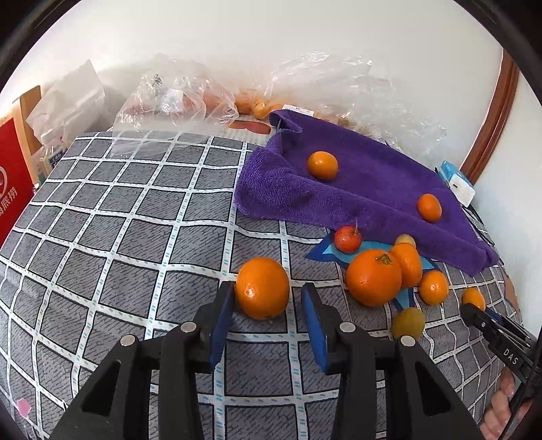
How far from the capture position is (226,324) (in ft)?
0.294

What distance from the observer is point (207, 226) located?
147mm

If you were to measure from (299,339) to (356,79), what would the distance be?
464 millimetres

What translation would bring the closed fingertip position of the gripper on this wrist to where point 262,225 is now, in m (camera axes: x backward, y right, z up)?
(-0.033, -0.004, 0.042)

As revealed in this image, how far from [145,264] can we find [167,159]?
12.7 centimetres

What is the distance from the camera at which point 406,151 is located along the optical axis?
35.2 cm

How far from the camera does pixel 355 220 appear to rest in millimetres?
166

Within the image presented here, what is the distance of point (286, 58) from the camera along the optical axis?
0.981ft

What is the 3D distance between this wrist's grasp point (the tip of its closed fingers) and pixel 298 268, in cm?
2.9

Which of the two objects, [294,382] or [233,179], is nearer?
[294,382]

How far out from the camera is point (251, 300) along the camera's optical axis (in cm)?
10.3

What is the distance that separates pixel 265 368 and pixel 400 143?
463 millimetres

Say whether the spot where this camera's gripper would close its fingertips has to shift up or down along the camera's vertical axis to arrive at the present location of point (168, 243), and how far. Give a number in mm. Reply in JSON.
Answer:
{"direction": "up", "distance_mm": 29}

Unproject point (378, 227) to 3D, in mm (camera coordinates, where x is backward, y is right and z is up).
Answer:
(-168, 99, 6)

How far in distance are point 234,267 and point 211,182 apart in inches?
3.63

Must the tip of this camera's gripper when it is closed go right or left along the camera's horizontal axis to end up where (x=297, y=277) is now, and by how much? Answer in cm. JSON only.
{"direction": "right", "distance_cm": 2.1}

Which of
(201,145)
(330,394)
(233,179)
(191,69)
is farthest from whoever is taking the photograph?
(191,69)

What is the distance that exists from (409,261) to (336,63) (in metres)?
0.380

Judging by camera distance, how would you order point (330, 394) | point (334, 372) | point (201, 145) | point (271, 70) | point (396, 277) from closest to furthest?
point (334, 372) → point (330, 394) → point (396, 277) → point (201, 145) → point (271, 70)

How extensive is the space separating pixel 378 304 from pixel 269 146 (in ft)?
0.527

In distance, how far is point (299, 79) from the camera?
319 millimetres

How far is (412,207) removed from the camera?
0.241m

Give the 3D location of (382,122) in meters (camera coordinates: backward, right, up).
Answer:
(-0.345, 0.244, 0.241)

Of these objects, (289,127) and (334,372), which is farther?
(289,127)

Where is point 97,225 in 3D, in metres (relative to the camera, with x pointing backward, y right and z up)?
(-0.128, -0.139, 0.008)

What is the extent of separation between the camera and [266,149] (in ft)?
0.502

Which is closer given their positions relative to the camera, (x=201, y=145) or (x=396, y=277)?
(x=396, y=277)
